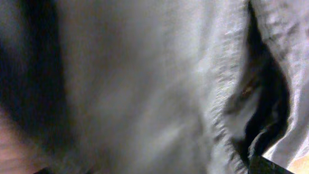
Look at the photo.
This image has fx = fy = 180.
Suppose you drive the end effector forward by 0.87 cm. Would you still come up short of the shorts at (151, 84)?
yep

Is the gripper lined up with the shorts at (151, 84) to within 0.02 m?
nope

